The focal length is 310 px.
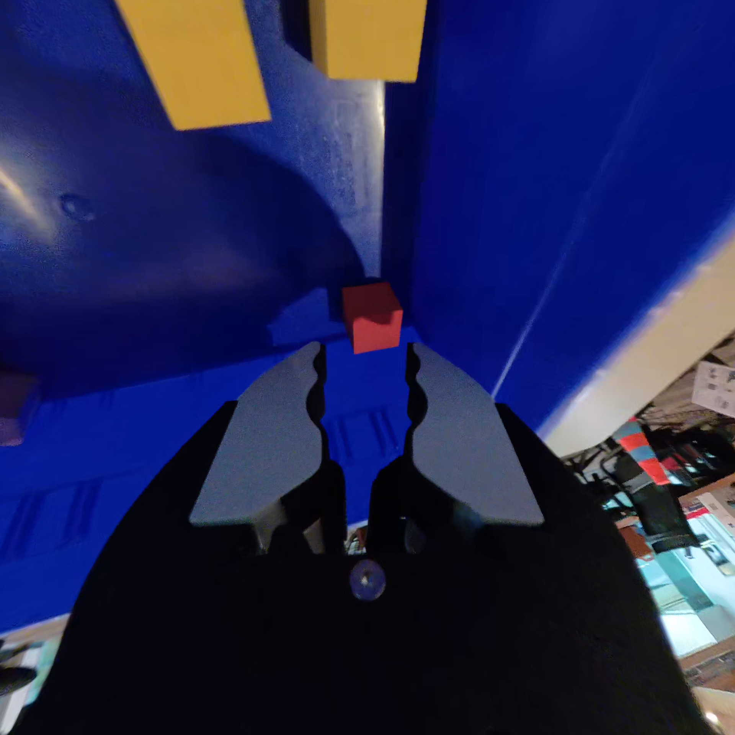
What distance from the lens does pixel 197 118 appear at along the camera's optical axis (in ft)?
0.26

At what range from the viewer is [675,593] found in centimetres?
466.0

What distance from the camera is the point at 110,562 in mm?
55

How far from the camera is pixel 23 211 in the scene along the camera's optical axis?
10.4 cm

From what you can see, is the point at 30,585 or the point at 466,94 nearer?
the point at 466,94

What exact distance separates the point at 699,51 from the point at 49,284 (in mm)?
194

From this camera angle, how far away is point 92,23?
80mm

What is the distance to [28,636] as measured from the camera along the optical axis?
8.157 feet

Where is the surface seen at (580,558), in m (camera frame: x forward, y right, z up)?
(0.057, 0.039, -0.035)

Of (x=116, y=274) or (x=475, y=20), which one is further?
(x=116, y=274)

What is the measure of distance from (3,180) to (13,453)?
126mm

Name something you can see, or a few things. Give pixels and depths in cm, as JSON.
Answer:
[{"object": "blue bin", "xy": [557, 179], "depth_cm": 7.7}, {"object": "small red cube", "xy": [371, 318], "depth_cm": 15.0}]

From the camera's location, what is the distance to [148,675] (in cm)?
4.0

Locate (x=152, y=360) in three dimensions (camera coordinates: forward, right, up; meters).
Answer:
(0.162, -0.113, 0.004)

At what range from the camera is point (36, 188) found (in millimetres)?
101

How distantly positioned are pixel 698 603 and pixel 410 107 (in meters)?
7.46

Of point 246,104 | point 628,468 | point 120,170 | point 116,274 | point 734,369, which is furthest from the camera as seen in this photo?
point 628,468

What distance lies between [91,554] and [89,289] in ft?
0.36
